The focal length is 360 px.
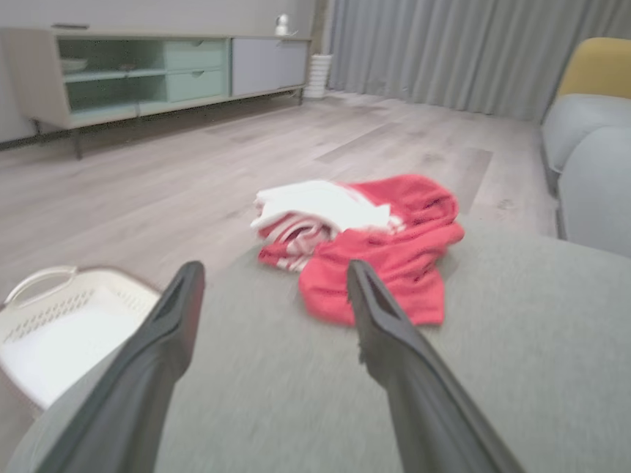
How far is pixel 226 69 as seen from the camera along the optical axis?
79.99 inches

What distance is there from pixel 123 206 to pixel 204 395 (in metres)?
1.124

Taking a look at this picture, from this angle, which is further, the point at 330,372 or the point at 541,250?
the point at 541,250

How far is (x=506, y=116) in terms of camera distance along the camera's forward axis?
332.7 centimetres

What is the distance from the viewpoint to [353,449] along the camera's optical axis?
184 mm

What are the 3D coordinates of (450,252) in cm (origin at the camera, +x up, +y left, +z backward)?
(-1.5, -12.9, -36.1)

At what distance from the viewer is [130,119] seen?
205.5cm

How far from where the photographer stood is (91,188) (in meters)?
1.237

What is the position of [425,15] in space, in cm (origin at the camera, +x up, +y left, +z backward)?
(196.5, -97.1, -330.4)

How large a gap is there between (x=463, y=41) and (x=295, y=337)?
12.205 ft

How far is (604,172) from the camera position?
1000 mm

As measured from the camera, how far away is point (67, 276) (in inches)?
24.79

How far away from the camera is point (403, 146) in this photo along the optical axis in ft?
7.047

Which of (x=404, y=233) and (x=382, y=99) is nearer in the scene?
(x=404, y=233)

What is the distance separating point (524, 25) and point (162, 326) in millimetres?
3833

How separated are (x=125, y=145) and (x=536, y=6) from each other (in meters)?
3.247

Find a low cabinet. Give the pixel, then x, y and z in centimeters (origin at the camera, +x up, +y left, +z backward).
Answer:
(141, 73), at (76.5, 80.8, -159.8)

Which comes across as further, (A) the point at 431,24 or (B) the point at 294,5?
(A) the point at 431,24
